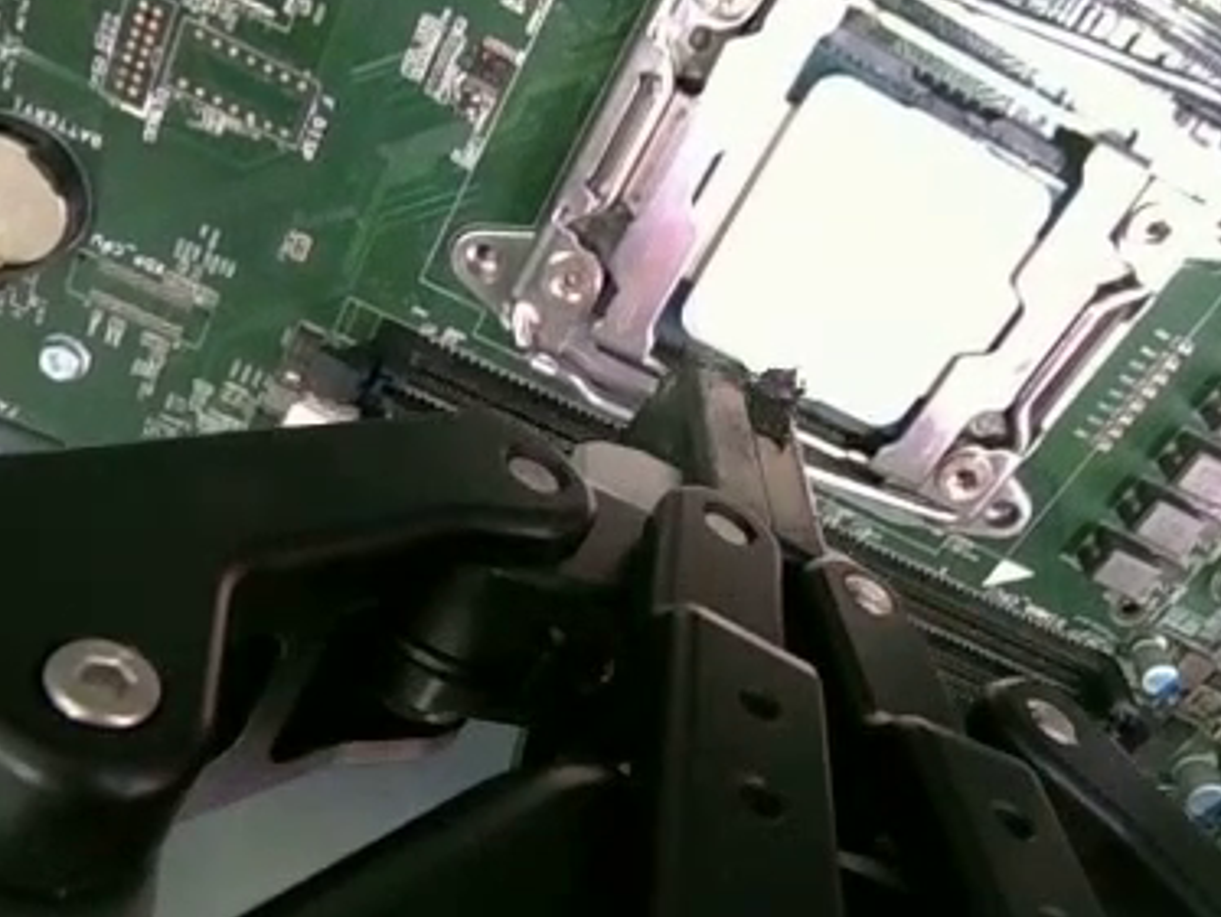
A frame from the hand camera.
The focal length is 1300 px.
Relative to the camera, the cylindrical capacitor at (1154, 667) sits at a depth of 22.1cm.
